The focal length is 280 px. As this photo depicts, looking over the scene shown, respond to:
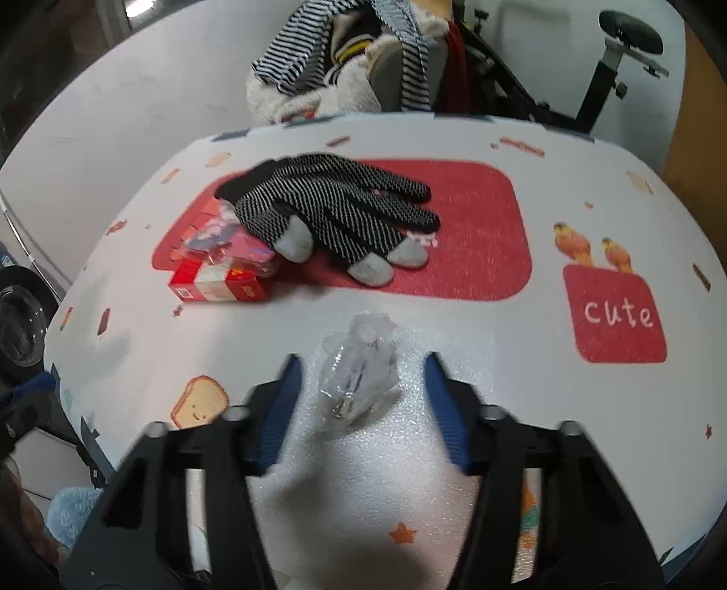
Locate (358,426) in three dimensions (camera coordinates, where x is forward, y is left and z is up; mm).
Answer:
(130, 3, -69)

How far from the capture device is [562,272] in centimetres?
16.1

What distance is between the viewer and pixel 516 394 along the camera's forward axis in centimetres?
12.3

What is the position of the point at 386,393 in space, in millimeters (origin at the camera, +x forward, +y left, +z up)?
(138, -12, -53)

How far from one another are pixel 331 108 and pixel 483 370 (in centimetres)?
63.9

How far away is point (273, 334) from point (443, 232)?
0.141 meters

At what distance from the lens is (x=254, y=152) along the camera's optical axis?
37.5cm

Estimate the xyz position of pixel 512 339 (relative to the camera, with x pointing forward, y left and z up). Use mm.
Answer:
(142, -85, -28)

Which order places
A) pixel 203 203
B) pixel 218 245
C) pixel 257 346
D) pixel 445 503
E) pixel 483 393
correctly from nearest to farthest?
pixel 445 503 → pixel 483 393 → pixel 257 346 → pixel 218 245 → pixel 203 203

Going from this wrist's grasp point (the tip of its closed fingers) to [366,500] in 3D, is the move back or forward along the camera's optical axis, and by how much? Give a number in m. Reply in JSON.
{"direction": "back", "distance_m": 0.023}

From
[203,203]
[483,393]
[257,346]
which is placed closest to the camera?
[483,393]

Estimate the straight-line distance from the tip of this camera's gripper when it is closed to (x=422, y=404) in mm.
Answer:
36

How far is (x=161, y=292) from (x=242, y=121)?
3.118ft

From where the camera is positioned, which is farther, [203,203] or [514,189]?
[203,203]

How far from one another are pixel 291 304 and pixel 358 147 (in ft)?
0.760

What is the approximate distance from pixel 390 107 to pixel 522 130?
325 mm

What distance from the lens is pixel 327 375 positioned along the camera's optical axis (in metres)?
0.121

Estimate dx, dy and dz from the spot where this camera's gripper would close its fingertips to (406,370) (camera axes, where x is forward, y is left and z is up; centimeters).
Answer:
(1.5, -2.2, -0.6)

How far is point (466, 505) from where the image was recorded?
0.096 m

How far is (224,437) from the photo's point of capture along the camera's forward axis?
63 mm

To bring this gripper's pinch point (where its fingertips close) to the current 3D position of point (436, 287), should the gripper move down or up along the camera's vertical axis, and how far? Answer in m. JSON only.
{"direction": "up", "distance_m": 0.039}

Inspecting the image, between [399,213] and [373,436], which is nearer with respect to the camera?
[373,436]

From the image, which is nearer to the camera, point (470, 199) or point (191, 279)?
point (191, 279)

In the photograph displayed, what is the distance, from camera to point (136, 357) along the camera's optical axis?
17.7 cm

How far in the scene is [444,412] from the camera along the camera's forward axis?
8.8 centimetres

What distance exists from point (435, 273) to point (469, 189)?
10.8cm

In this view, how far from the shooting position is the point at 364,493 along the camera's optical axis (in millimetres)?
108
